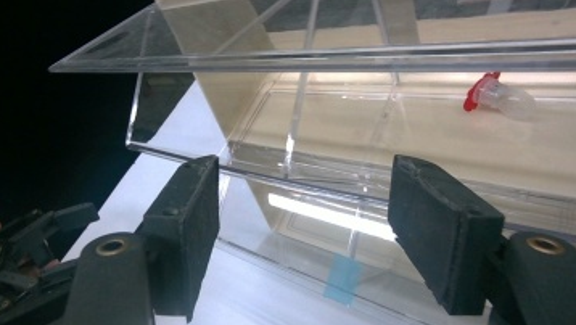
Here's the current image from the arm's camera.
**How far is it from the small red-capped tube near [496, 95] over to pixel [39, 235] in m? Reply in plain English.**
approx 0.431m

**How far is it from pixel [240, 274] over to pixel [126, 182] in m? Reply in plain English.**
approx 0.295m

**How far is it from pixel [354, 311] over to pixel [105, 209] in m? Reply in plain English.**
approx 0.424m

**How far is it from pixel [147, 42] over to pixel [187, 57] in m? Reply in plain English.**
approx 0.055m

